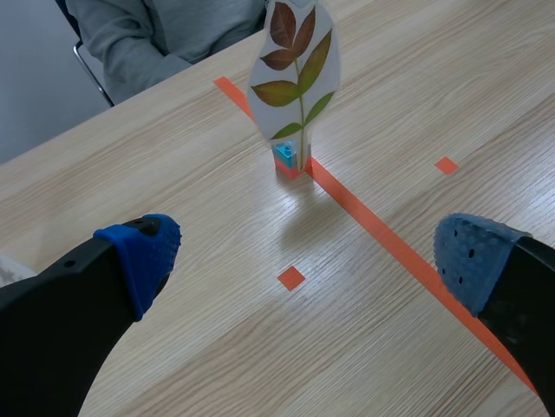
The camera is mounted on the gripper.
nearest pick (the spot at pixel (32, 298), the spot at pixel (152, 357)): The spot at pixel (32, 298).
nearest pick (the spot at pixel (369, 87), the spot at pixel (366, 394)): The spot at pixel (366, 394).
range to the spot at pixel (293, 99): 0.301 meters.
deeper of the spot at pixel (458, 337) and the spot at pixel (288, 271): The spot at pixel (288, 271).
